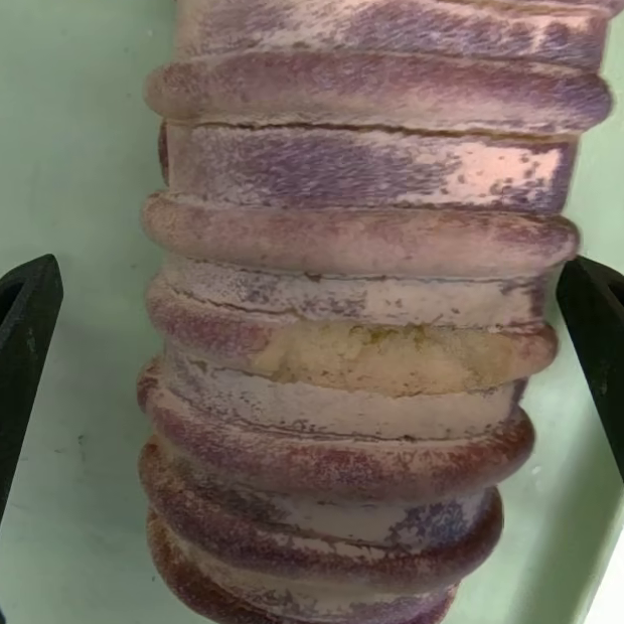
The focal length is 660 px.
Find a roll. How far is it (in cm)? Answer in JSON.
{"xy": [367, 170], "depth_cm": 8.3}
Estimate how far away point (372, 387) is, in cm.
9.1
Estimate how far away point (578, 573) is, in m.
0.14
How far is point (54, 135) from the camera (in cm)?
12.5
